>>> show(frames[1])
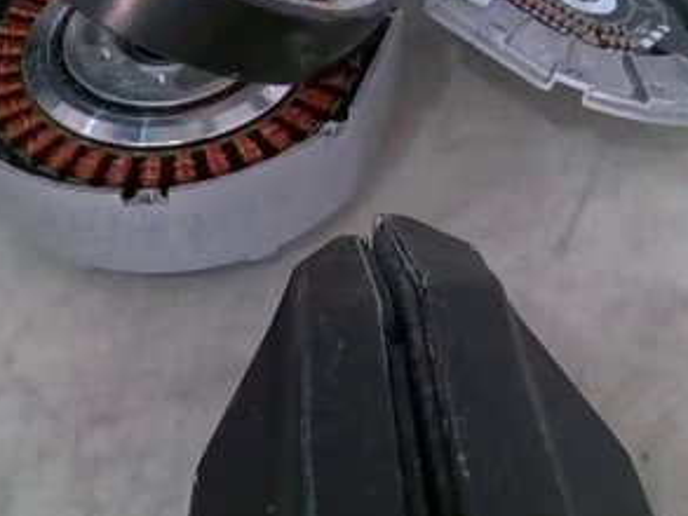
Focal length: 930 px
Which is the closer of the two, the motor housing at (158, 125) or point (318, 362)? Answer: point (318, 362)
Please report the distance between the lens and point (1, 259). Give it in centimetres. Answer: 16.5 centimeters
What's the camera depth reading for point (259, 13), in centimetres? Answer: 13.3 centimeters
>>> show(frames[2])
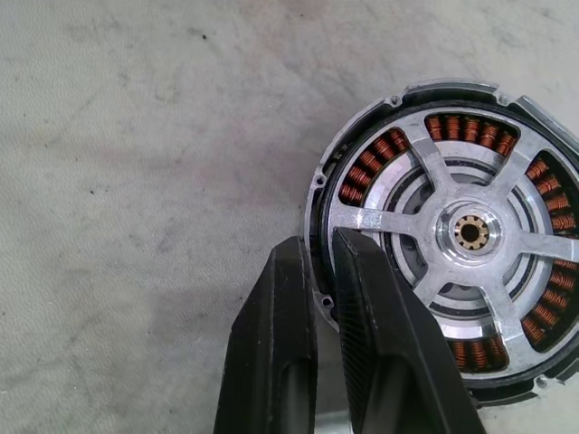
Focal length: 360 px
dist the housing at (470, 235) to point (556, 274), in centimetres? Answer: 2.9 centimeters
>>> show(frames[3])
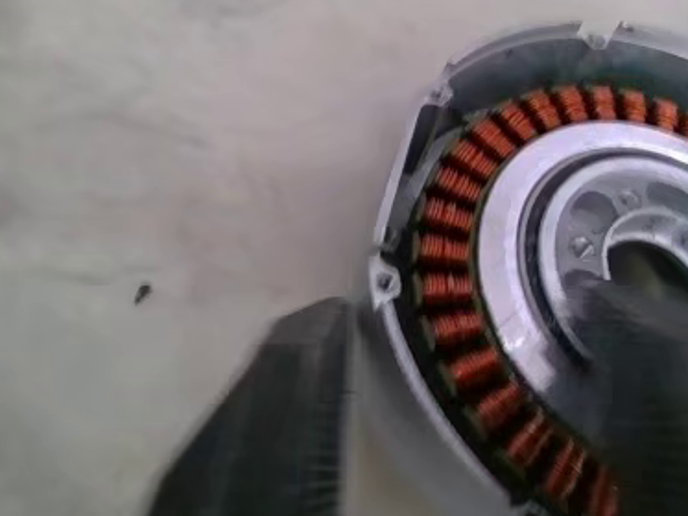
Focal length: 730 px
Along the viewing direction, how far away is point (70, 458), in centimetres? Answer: 10.1 centimeters
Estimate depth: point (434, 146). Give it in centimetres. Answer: 11.5 centimeters
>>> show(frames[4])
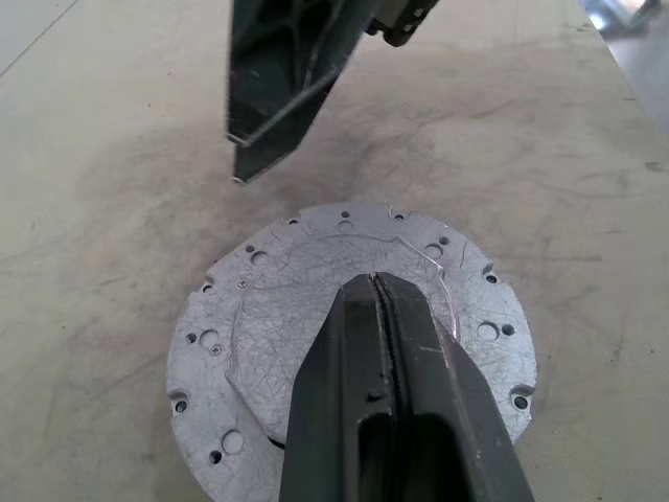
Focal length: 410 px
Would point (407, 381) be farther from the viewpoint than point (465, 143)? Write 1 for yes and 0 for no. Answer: 0
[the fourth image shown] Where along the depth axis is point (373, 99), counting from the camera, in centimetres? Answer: 19.9 centimeters
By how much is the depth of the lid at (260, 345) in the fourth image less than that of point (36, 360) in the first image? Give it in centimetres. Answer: 3.9 centimeters
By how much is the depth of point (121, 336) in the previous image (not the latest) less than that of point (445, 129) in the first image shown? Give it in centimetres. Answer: 7.4 centimeters
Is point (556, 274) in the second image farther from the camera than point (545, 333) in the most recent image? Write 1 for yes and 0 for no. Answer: 0
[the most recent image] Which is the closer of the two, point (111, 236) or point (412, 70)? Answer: point (111, 236)
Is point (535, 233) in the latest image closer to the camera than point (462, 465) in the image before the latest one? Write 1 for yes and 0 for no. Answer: 0
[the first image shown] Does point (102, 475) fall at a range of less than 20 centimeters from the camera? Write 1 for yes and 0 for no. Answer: 1
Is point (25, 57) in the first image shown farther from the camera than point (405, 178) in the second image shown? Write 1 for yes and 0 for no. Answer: 1
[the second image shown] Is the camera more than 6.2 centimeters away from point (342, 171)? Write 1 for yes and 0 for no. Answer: 1
